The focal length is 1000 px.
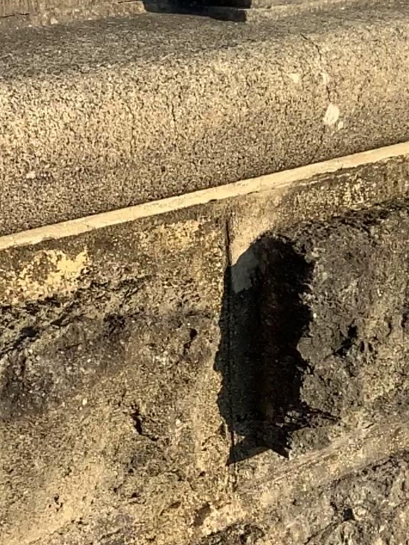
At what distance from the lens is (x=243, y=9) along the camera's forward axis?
123 cm

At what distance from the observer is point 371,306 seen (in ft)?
4.36

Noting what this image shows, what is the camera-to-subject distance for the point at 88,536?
4.08 ft

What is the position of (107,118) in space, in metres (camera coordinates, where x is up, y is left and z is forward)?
(0.15, 0.09, 0.97)

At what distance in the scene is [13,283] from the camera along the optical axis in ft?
3.60

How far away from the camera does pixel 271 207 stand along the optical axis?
1.30 m

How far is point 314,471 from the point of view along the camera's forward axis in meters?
1.48

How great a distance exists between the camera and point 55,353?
101cm

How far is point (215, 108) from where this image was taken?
1.04m

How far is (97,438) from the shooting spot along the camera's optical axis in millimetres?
1089

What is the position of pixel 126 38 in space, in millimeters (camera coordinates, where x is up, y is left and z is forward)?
(250, 85, 1088)

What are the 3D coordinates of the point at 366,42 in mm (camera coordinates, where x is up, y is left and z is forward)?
(255, -179, 1152)
